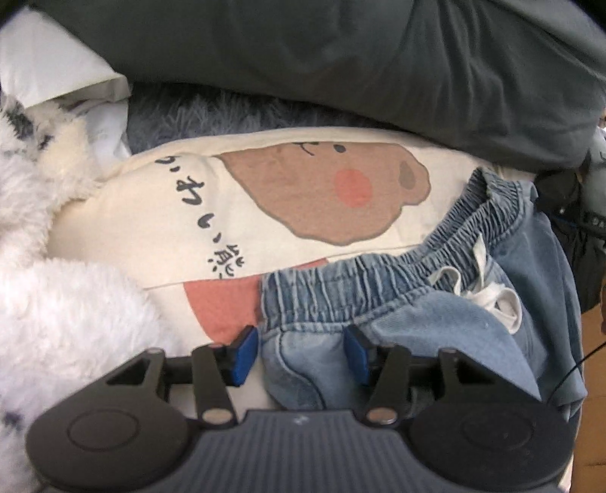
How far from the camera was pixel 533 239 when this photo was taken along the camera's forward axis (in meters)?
0.240

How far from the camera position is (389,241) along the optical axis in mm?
228

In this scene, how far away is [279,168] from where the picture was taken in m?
0.209

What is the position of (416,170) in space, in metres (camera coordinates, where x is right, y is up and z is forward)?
(0.123, 0.094, 0.271)

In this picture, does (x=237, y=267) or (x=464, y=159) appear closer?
(x=237, y=267)

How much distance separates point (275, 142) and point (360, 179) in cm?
8.1

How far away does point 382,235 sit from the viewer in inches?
8.92

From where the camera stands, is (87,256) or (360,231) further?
(360,231)

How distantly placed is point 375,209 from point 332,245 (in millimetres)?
59

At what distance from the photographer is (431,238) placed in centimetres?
24.4

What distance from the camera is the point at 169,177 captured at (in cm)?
15.6

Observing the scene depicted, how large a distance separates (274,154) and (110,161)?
0.420 feet

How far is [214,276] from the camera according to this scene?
0.509 ft

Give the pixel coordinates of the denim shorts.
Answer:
(436, 303)

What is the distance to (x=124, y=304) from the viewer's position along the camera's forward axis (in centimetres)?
10.3

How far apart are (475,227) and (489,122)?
16.2 cm

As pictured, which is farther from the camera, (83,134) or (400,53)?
(400,53)

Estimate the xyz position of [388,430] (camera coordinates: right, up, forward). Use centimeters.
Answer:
(1.9, -3.9, 5.2)
